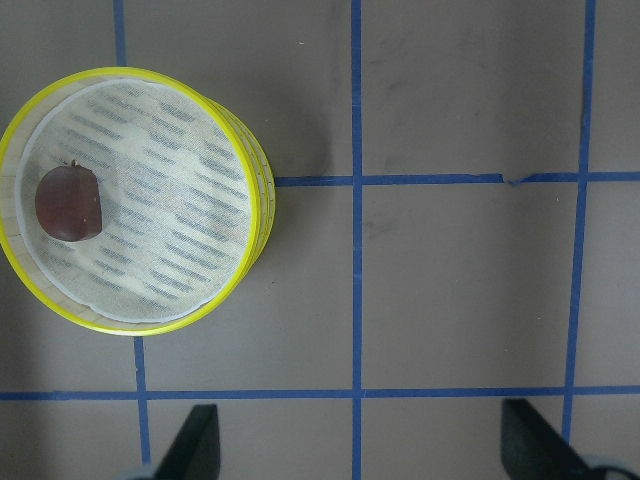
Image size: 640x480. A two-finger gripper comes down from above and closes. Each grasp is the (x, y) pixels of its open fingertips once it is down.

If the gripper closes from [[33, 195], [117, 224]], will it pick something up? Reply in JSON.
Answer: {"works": true}

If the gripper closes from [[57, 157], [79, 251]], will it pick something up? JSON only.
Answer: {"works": true}

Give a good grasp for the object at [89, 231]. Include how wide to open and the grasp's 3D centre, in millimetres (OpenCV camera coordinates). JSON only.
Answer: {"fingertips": [[62, 154], [97, 250]], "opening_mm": 86, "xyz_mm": [-209, -32, 401]}

